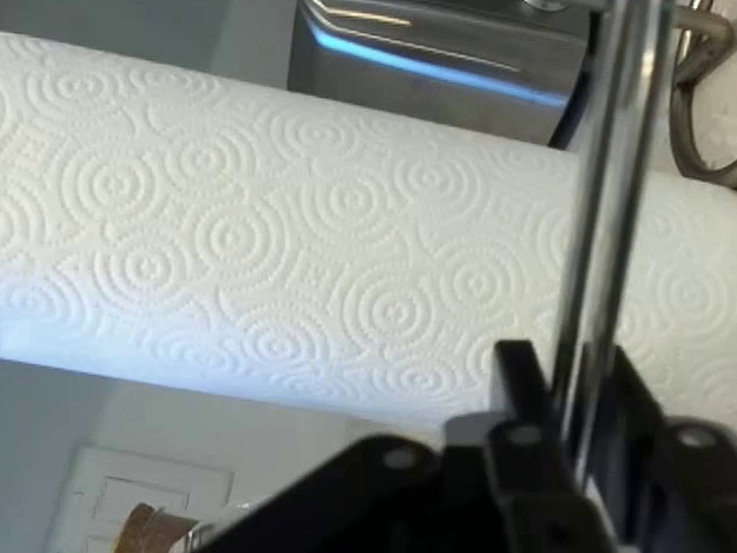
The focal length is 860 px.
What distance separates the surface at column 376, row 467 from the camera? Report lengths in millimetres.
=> about 115 millimetres
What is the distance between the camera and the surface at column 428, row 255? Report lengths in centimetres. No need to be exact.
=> about 28 centimetres
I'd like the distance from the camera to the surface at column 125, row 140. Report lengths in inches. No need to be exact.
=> about 11 inches
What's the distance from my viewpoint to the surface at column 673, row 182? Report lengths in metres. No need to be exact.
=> about 0.32 metres
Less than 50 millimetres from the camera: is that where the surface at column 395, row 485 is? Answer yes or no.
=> no
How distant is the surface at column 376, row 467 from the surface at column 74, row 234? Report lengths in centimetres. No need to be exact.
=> about 18 centimetres
